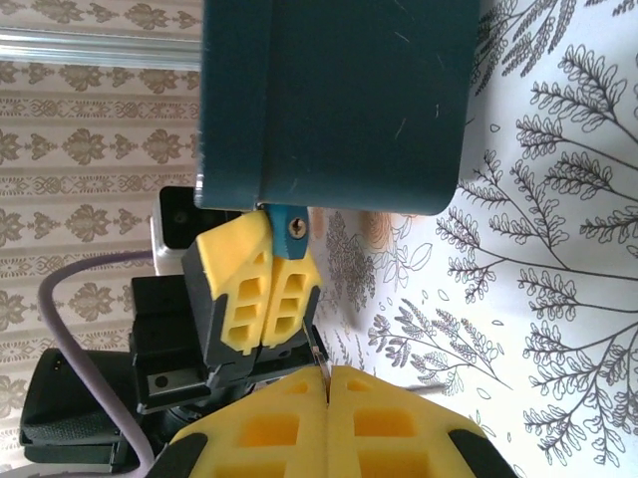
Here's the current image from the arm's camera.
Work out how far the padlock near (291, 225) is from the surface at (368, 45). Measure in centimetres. Roughly 7.3 cm.
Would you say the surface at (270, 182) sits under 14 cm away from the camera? yes
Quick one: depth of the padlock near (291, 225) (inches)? The padlock near (291, 225) sits about 6.0 in away.
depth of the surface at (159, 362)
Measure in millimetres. It's about 191 mm away.
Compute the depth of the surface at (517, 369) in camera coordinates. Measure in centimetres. The depth is 11.5 cm.
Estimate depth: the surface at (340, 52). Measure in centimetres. Looks like 9.8 cm.
